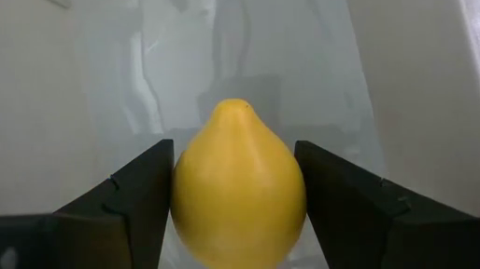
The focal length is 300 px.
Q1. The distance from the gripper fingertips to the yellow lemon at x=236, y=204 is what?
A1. 3.2 cm.

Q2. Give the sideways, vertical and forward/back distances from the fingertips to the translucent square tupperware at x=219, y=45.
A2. Left: 0.7 cm / up: 3.7 cm / forward: 2.3 cm.

